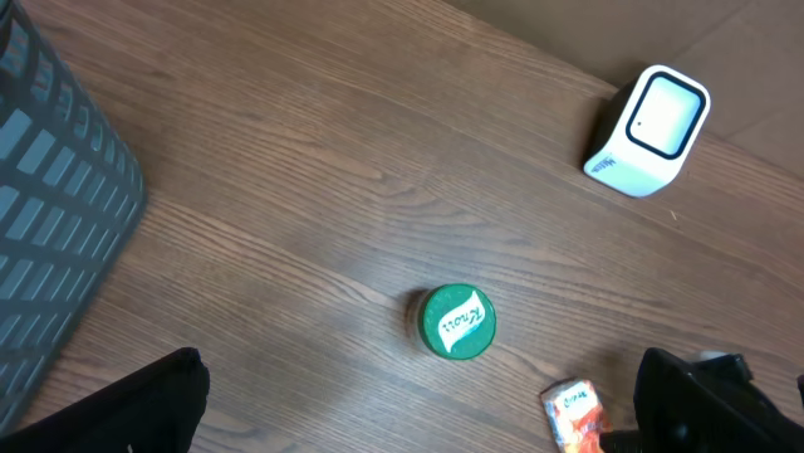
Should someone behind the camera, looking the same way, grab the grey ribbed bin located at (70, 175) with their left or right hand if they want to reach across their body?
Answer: right
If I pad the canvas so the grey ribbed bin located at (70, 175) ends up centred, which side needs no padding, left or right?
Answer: right
